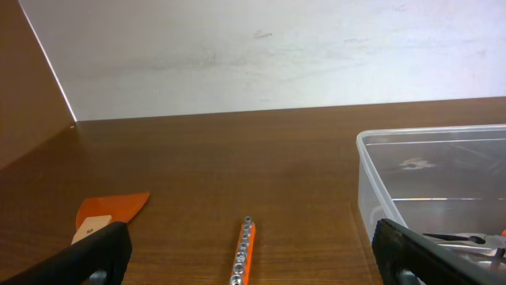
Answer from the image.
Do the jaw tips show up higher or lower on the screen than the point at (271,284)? higher
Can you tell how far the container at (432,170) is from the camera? roughly 31.1 cm
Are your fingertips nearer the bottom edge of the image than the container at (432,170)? yes
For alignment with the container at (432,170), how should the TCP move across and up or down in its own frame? right 21.9 cm and down 9.5 cm
